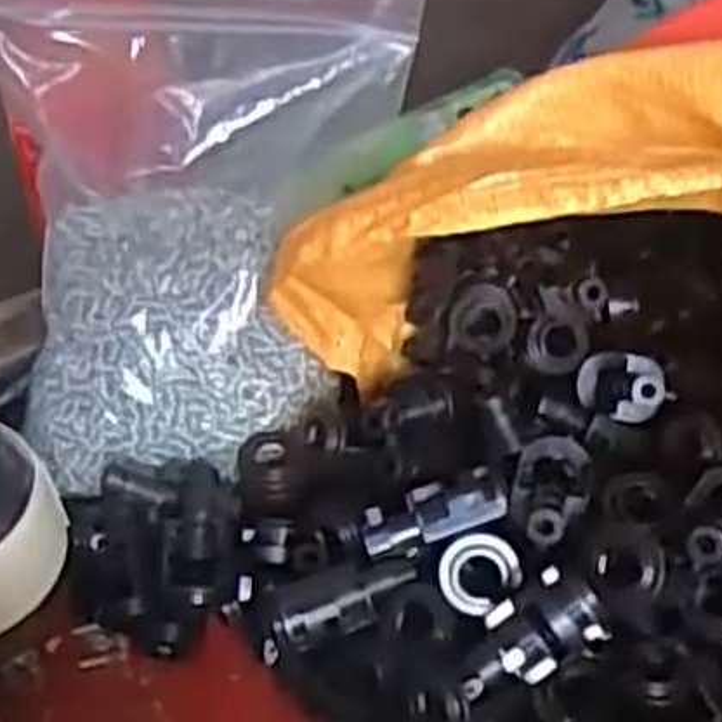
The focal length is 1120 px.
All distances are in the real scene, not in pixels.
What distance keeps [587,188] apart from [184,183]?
18.2cm

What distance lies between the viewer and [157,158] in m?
0.454

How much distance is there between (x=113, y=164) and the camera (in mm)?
446

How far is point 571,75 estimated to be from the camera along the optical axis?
36.1 centimetres

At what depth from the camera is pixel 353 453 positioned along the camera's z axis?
40.5 cm

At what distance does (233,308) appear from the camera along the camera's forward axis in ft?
1.387

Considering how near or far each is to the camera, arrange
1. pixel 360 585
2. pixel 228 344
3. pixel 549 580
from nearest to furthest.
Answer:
pixel 549 580 < pixel 360 585 < pixel 228 344

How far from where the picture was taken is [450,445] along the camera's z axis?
0.408 m

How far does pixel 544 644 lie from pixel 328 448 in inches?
4.42

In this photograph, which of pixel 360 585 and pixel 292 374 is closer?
pixel 360 585

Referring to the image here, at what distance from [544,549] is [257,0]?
0.234m

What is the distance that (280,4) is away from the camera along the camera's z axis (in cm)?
43.5

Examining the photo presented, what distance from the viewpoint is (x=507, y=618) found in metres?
0.347

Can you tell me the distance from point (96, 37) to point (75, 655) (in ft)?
0.767

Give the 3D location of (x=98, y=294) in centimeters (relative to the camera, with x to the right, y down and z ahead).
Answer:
(-10.1, -2.5, 42.9)

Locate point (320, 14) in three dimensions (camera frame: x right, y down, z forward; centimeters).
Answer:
(-1.6, -13.7, 44.6)

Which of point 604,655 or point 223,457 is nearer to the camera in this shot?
point 604,655

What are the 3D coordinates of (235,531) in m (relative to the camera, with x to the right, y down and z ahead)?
(-0.047, 0.064, 0.416)

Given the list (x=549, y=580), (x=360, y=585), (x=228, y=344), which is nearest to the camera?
(x=549, y=580)

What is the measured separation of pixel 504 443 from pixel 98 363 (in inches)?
6.17

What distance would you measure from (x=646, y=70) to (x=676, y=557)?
0.159 meters

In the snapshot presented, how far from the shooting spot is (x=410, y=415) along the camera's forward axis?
426mm

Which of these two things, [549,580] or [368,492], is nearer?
[549,580]
